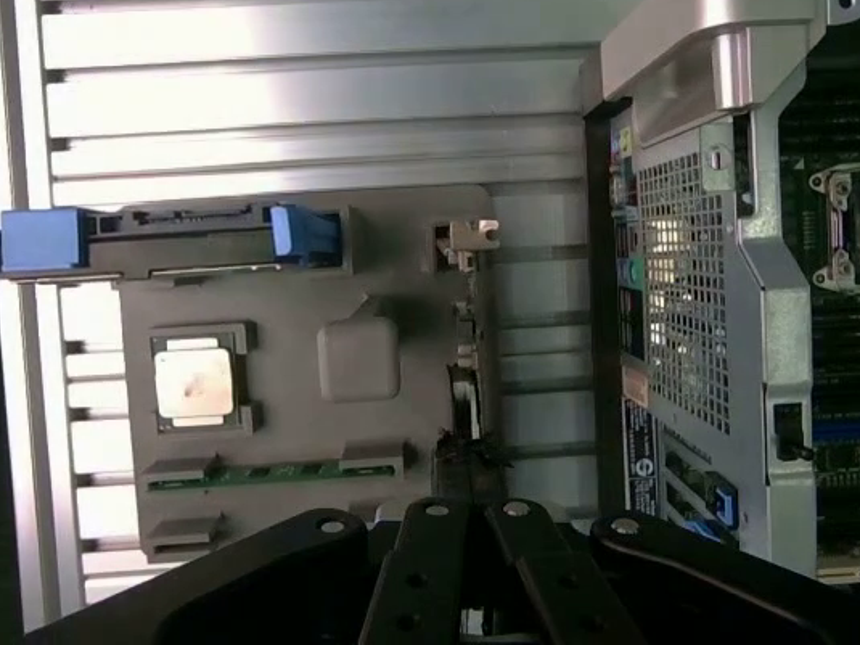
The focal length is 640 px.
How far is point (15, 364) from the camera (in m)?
0.37
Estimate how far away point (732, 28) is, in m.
0.21
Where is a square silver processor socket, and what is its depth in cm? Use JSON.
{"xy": [192, 370], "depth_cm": 35.2}
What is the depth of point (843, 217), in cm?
36.2
